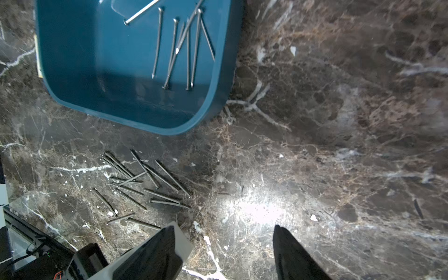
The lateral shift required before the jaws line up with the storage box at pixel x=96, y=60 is 19 centimetres to the left.
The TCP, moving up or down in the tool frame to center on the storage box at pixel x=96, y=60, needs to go 9 centimetres up.
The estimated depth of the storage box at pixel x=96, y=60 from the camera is 24 centimetres.
